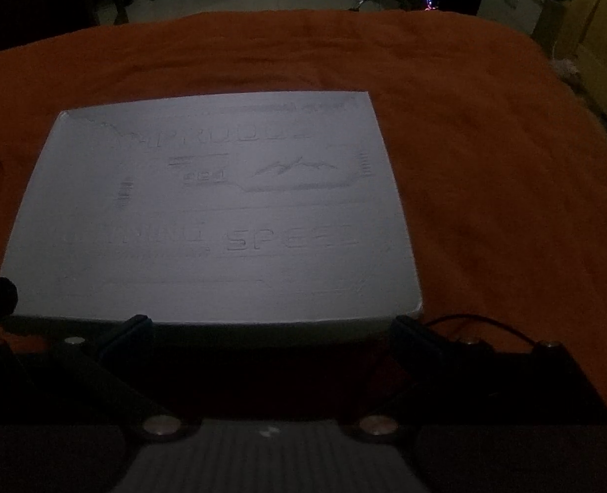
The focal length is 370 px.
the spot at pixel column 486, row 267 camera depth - 42.3 centimetres
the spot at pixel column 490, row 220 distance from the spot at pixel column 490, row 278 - 9.4 centimetres
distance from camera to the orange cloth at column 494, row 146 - 55.2 centimetres
